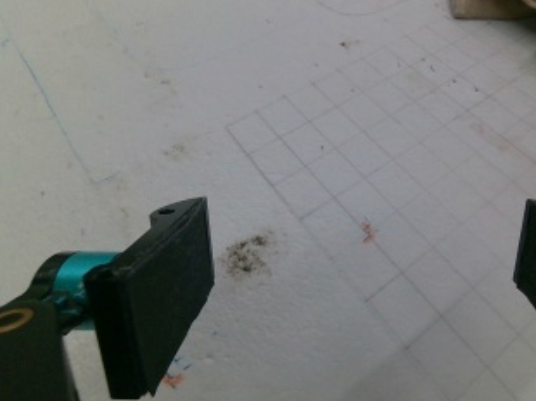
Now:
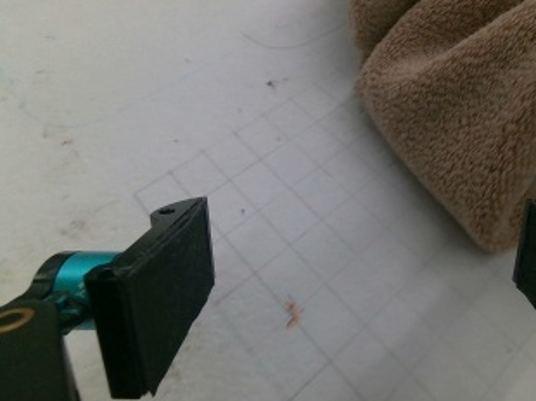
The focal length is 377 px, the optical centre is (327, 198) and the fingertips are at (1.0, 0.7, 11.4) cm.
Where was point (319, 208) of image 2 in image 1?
[390, 149]
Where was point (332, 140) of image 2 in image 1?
[401, 95]
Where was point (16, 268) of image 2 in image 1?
[129, 178]
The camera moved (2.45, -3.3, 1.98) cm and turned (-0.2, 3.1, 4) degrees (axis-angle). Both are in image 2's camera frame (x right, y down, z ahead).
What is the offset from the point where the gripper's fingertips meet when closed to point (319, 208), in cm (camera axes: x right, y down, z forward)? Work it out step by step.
Match in image 1: (390, 149)
Lens distortion: small
Without the rotation = (390, 149) rotated by (0.2, -3.1, -4) degrees = (366, 144)
Parallax in y = 144 - 208 = -64 px
Pixels from centre = 144 - 198 = -54 px
Depth = (focal length * move down - pixels from centre * move ahead) / parallax = (377 * (-3.3) - (-54) * 1.98) / (-64) = (-1244.1 - (-106.92)) / (-64) = -1137.18 / (-64) = 17.8 cm
Right of the camera = (x - centre x) * depth / focal length = (319 - 327) * 17.8 / 377 = -0.4 cm
Down from the camera = (y - centre y) * depth / focal length = (208 - 198) * 17.8 / 377 = 0.5 cm
Offset = (right, down, depth) - fingertips = (-0.4, 0.5, 17.8) - (1.0, 0.7, 11.4) = (-1.4, -0.2, 6.4) cm
Between the fingers? no
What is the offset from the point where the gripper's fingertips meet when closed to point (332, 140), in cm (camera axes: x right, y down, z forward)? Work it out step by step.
Match in image 1: (401, 95)
Lens distortion: small
Without the rotation = (401, 95) rotated by (0.2, -3.1, -4) degrees = (373, 90)
Parallax in y = 90 - 140 = -50 px
Pixels from centre = 90 - 198 = -108 px
Depth = (focal length * move down - pixels from centre * move ahead) / parallax = (377 * (-3.3) - (-108) * 1.98) / (-50) = (-1244.1 - (-213.84)) / (-50) = -1030.26 / (-50) = 20.6 cm
Right of the camera = (x - centre x) * depth / focal length = (332 - 327) * 20.6 / 377 = 0.3 cm
Down from the camera = (y - centre y) * depth / focal length = (140 - 198) * 20.6 / 377 = -3.2 cm
Offset = (right, down, depth) - fingertips = (0.3, -3.2, 20.6) - (1.0, 0.7, 11.4) = (-0.7, -3.9, 9.2) cm
Between the fingers? no
